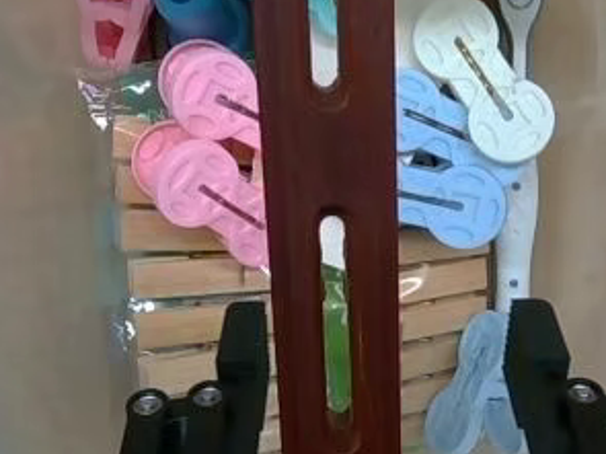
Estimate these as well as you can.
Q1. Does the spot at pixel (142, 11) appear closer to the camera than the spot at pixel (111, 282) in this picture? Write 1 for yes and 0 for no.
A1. 1

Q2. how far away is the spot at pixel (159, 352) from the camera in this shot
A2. I'd say 26.1 cm.

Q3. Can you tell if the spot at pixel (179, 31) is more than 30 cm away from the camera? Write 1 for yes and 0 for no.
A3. 0

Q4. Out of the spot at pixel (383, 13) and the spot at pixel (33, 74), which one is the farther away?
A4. That would be the spot at pixel (33, 74).

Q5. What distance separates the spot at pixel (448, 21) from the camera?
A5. About 23.3 cm.

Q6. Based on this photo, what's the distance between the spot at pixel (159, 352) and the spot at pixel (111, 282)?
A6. They're about 5.2 cm apart.

